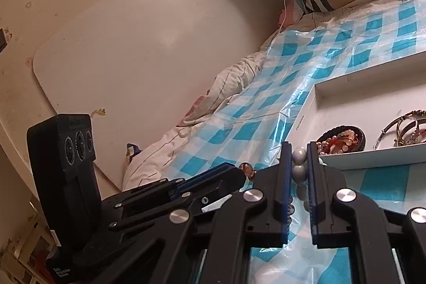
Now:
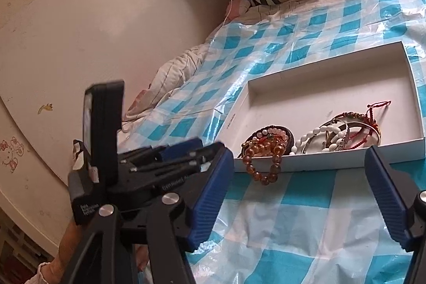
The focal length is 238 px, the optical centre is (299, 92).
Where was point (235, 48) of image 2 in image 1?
[294, 54]
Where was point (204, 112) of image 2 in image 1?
[269, 115]
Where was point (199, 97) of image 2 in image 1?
[261, 102]
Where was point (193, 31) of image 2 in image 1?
[248, 40]
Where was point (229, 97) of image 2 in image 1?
[294, 101]
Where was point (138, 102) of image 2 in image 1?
[196, 107]
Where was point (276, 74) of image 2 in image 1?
[341, 77]
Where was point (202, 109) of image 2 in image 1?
[267, 113]
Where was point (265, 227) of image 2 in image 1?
hidden
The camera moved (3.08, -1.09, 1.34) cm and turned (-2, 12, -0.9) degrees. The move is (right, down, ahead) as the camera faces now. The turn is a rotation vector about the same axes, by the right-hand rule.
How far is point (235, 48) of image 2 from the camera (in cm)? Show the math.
In image 1: (294, 54)
Lens distortion: small
Without the rotation = (294, 54) rotated by (2, -12, 0.9) degrees = (244, 44)
Parallax in x = 244 - 235 = 9 px, too small to triangulate
Estimated depth ≈ 78.7 cm
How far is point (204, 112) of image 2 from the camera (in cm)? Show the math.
In image 1: (269, 115)
Lens distortion: too large to triangulate
Estimated depth ≈ 48.5 cm
